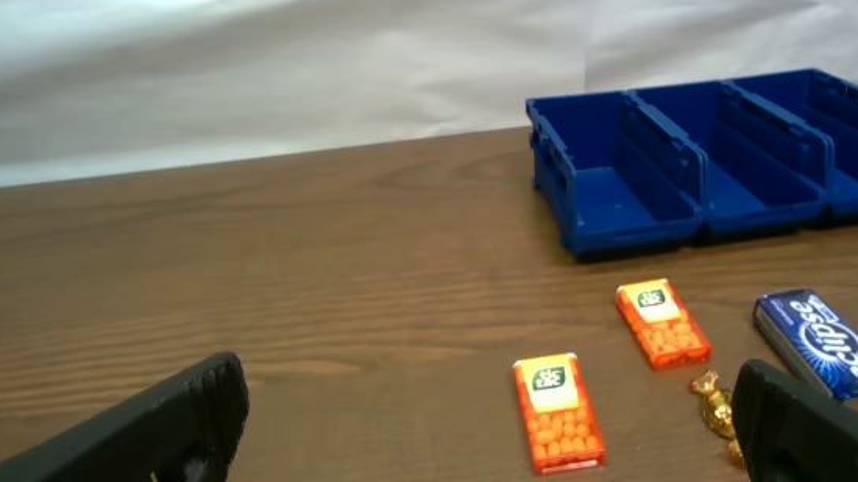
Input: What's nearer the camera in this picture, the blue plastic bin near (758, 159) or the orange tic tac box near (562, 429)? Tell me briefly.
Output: It looks like the orange tic tac box is nearer.
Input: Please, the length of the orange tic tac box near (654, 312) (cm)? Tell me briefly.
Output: I make the orange tic tac box near (654, 312) about 6.3cm.
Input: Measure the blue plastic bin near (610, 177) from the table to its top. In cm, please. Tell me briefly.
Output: It stands 8.4cm high.
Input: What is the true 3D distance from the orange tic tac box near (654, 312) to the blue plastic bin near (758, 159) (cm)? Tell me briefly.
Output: Roughly 20.6cm.
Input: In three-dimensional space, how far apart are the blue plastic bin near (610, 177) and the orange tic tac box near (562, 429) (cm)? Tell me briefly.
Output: Just about 29.1cm.
